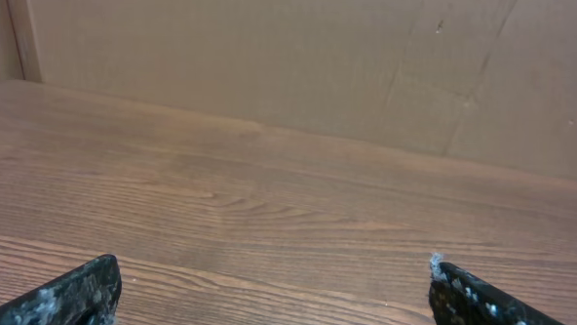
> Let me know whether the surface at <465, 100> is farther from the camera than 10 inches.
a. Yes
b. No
a. Yes
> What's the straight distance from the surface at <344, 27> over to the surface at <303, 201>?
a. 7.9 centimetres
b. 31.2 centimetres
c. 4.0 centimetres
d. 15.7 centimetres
b. 31.2 centimetres
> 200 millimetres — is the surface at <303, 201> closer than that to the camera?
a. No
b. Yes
a. No
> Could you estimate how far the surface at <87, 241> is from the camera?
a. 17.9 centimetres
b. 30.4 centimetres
b. 30.4 centimetres
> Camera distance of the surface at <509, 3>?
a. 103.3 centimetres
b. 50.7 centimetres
b. 50.7 centimetres
